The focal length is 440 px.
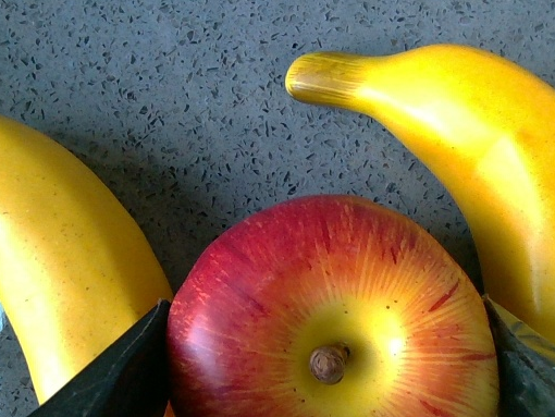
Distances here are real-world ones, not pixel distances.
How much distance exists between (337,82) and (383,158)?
0.030m

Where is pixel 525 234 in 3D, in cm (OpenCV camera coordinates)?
(6.6, 0.7, 11.3)

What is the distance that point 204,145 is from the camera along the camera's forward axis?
0.148 metres

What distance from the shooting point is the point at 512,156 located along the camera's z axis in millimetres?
115

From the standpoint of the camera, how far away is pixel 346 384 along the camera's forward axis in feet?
0.255

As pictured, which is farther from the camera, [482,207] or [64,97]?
[64,97]

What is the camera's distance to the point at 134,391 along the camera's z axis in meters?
0.074

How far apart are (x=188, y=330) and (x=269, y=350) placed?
1.6 cm

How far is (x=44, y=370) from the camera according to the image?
10.3 centimetres

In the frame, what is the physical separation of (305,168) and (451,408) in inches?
3.56

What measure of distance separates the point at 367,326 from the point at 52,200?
0.082 meters

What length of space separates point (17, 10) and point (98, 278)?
0.366ft

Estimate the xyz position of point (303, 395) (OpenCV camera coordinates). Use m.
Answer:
(0.005, 0.033, 0.076)

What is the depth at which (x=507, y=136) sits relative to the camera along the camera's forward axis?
0.115m

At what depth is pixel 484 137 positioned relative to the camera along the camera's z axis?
11.8 cm

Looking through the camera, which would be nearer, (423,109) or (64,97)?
(423,109)

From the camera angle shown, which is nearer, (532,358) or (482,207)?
(532,358)

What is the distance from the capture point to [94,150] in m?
0.148

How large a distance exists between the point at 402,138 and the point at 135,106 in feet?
0.295

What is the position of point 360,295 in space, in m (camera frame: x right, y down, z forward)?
(0.015, 0.016, 0.079)

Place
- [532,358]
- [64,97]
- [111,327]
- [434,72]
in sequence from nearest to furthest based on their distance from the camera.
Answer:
1. [532,358]
2. [111,327]
3. [434,72]
4. [64,97]

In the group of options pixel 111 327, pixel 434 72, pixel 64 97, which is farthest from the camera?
pixel 64 97

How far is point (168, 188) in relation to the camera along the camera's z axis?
0.146 m
